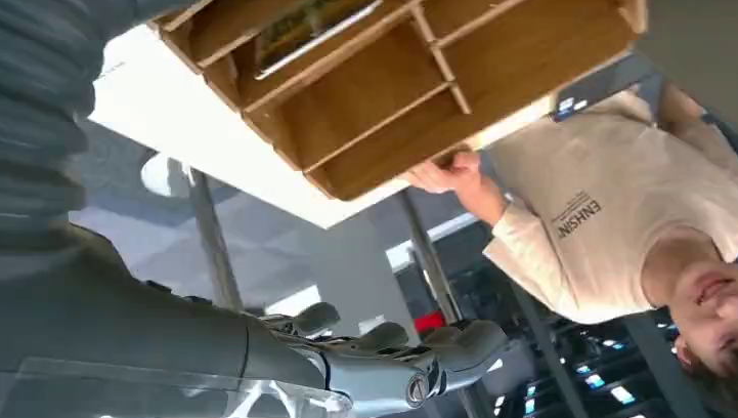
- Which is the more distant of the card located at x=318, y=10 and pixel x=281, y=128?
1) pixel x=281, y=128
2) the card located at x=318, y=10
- 1
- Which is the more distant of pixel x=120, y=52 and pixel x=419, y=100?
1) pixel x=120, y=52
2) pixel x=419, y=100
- 1
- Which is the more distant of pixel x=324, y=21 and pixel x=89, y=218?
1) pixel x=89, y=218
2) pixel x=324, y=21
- 1
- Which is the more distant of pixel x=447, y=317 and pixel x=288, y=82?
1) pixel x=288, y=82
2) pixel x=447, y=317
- 2
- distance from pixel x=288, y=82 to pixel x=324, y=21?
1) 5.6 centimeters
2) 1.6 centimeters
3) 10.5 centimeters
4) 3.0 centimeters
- 1
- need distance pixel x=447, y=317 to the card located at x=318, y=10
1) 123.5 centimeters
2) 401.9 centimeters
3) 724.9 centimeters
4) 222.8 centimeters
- 1
